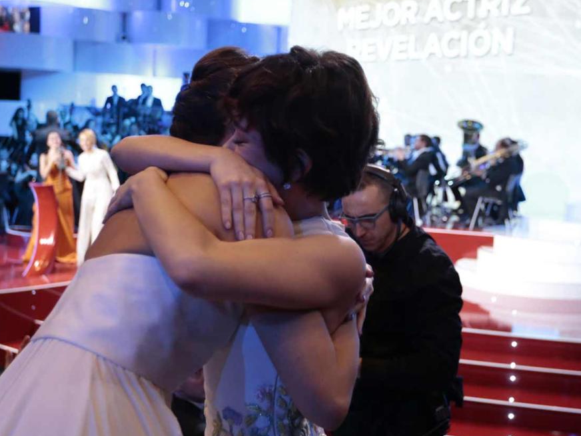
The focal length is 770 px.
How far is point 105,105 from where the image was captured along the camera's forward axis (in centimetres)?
1166

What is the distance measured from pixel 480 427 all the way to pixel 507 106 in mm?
7487

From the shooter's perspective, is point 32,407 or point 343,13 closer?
point 32,407

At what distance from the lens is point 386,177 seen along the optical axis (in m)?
2.11

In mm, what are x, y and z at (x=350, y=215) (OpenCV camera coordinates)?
(161, -6, 2093)

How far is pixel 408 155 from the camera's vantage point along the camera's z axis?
381 inches

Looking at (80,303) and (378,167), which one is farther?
(378,167)

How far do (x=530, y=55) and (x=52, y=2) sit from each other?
8.90 m

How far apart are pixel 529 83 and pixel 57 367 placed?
1059cm

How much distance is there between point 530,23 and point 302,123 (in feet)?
34.4

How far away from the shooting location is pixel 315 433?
121cm

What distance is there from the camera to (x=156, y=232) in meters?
0.95

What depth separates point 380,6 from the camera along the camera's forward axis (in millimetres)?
12061

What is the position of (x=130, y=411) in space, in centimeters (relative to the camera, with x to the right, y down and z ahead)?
(-19, 24, 94)

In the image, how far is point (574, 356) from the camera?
15.7 feet

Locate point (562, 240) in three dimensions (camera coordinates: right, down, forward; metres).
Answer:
(2.65, 0.22, 7.60)

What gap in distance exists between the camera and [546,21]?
10.5m

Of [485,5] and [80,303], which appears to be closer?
[80,303]

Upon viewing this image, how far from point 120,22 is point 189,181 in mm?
15115

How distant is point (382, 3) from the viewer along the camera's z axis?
473 inches

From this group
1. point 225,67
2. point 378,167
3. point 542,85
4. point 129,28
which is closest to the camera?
point 225,67

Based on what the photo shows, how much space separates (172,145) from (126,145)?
0.11 m

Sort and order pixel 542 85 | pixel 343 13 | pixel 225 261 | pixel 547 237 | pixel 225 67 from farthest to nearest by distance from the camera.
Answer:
pixel 343 13 > pixel 542 85 > pixel 547 237 > pixel 225 67 > pixel 225 261
